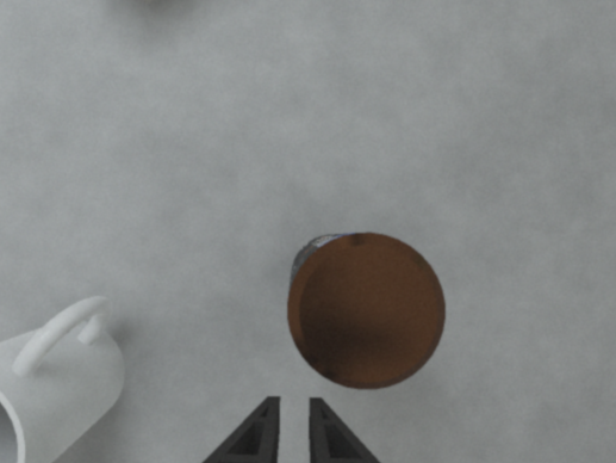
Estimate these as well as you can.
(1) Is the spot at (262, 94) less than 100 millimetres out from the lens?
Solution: no
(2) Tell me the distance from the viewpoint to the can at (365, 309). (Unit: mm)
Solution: 134 millimetres or so.
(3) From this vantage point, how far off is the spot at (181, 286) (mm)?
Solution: 265 millimetres from the camera.
